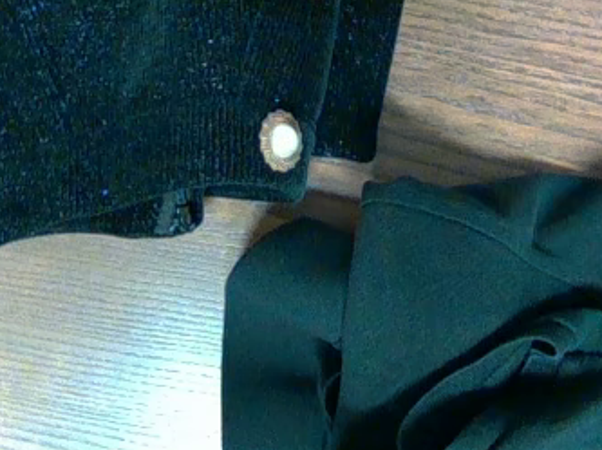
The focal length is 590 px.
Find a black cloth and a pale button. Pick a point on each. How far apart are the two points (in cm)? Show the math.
Black cloth: pixel (49, 82), depth ~ 24.9 cm
Pale button: pixel (279, 127), depth ~ 22.7 cm
Difference across the image ~ 10.2 cm
Depth difference = 24.9 - 22.7 = 2.2 cm
Total distance = sqrt(difference across the image**2 + depth difference**2) = sqrt(10.2**2 + 2.2**2) = 10.4 cm
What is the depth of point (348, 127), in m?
0.29
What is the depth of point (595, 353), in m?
0.26
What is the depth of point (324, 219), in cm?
29.9
